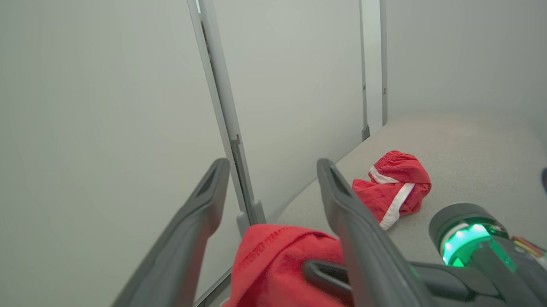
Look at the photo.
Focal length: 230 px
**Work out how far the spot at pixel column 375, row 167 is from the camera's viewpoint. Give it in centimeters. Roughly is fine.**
50 centimeters

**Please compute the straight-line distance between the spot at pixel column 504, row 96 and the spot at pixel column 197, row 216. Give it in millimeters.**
1402 millimeters

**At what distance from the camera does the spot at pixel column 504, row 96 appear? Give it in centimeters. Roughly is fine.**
95 centimeters

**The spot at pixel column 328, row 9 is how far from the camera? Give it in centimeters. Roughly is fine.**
102 centimeters

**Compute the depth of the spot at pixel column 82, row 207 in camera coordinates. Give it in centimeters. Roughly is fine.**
47 centimeters

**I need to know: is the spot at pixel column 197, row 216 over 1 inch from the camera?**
yep

